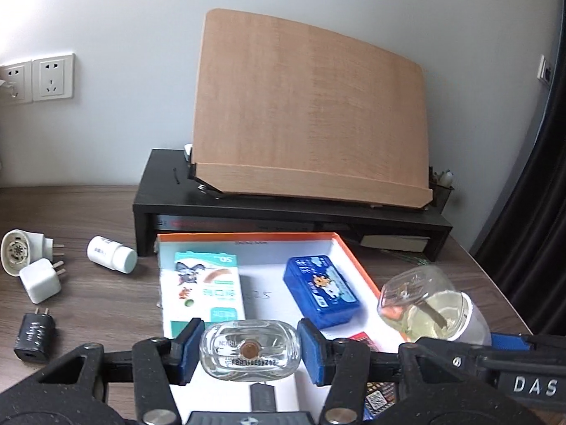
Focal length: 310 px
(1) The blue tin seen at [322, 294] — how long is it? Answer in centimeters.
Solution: That's around 9.4 centimeters.
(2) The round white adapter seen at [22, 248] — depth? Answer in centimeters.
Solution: Around 29.6 centimeters.
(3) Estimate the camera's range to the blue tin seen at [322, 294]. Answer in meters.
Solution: It's 0.323 meters away.
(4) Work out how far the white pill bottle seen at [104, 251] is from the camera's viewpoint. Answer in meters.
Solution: About 0.332 meters from the camera.
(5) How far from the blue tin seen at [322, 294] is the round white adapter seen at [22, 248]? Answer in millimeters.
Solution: About 357 millimeters apart.
